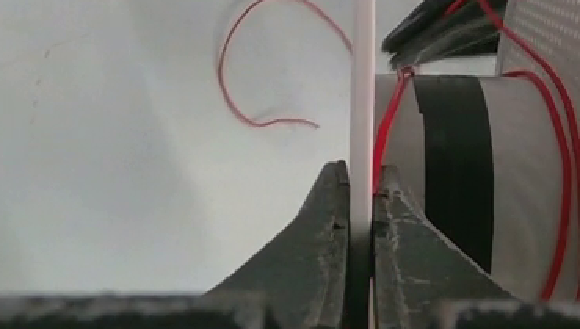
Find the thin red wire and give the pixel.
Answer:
[561,137]

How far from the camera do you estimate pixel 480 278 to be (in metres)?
0.081

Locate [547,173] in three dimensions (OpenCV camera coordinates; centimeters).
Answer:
(6.6, 0.2, 16.8)

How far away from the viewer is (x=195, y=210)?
1.581 feet

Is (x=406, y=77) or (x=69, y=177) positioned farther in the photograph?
(x=69, y=177)

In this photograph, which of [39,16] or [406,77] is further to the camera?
[39,16]

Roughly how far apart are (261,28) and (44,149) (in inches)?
6.83

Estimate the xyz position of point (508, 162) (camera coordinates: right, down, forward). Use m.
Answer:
(0.056, -0.001, 0.169)

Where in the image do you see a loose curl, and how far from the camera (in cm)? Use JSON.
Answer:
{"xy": [242, 66], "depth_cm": 50.6}

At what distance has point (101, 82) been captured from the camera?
0.477m

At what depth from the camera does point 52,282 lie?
1.482ft

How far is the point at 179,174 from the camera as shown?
48.3 cm

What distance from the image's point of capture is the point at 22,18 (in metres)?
0.469

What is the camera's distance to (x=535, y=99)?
0.575 feet

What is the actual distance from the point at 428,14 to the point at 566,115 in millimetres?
159

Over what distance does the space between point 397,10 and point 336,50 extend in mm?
68

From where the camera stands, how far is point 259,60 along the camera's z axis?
511mm

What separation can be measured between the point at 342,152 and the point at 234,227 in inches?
3.93
